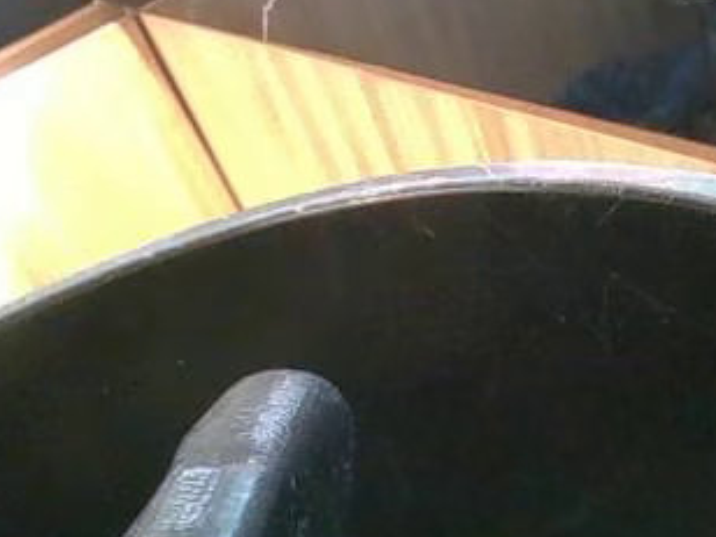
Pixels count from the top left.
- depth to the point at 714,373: 18.1 cm
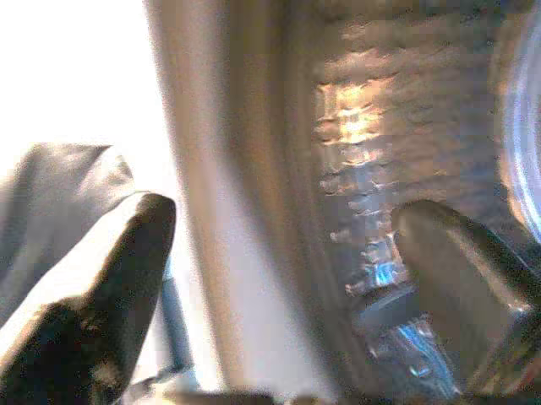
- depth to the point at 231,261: 25.2 cm
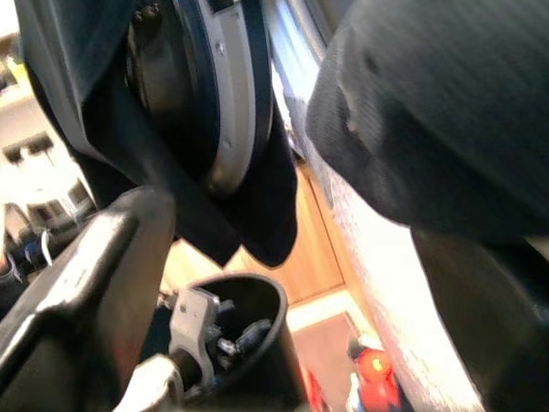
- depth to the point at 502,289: 6.4 cm
